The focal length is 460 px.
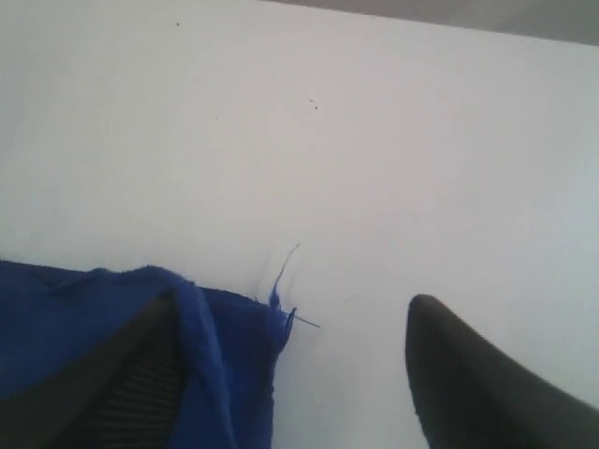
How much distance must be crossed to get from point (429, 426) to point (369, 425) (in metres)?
0.112

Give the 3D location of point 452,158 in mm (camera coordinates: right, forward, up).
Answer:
(91, 273, 27)

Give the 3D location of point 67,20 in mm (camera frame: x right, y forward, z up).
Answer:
(-166, 336, 133)

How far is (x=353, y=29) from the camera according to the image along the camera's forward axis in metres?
0.328

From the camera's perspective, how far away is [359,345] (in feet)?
0.721

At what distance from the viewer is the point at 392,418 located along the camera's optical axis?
0.671 ft

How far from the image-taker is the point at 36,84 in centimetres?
30.4

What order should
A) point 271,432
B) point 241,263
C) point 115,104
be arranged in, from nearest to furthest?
point 271,432 < point 241,263 < point 115,104

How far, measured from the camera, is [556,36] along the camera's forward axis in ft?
1.076

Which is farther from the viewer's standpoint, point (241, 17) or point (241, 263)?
point (241, 17)

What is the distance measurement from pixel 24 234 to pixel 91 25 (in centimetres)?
16.5

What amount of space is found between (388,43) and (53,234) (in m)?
0.242

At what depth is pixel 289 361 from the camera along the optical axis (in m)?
0.217

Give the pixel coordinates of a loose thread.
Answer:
[282,275]

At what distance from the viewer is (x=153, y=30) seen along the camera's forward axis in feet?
1.080

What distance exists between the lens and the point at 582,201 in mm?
258

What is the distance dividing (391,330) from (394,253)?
0.040 meters

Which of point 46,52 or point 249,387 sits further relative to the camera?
point 46,52
